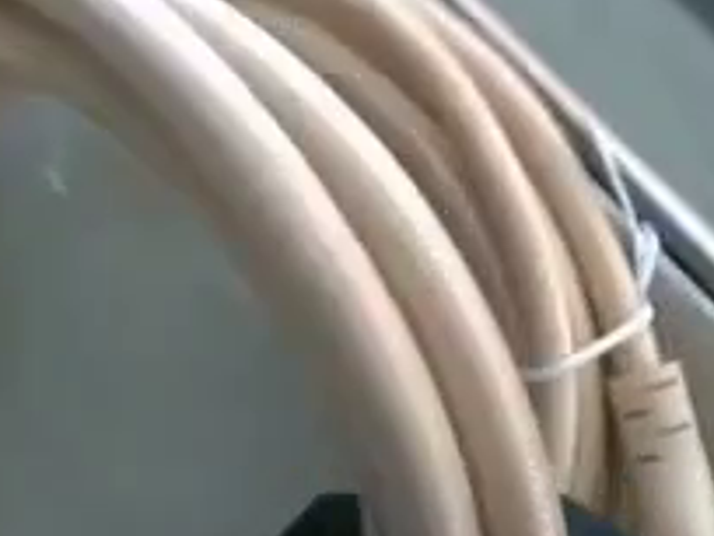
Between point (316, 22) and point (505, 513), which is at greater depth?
point (316, 22)
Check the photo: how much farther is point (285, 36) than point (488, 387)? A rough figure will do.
approximately 3cm
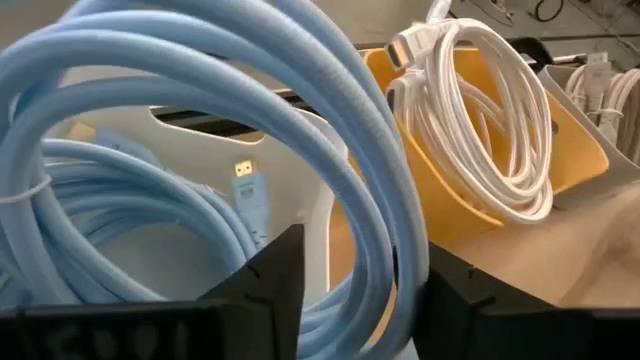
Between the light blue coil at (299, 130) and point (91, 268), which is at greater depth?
point (91, 268)
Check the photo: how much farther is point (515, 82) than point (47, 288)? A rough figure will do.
approximately 16cm
